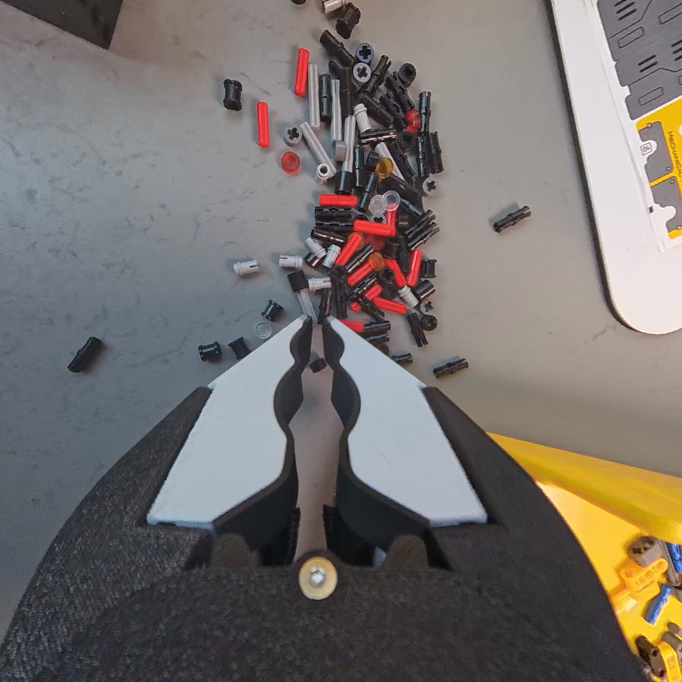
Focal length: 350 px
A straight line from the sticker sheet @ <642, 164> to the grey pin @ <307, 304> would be 7 inches long.
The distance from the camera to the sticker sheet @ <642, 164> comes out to 7 inches.
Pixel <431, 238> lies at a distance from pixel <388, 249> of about 1 inch.
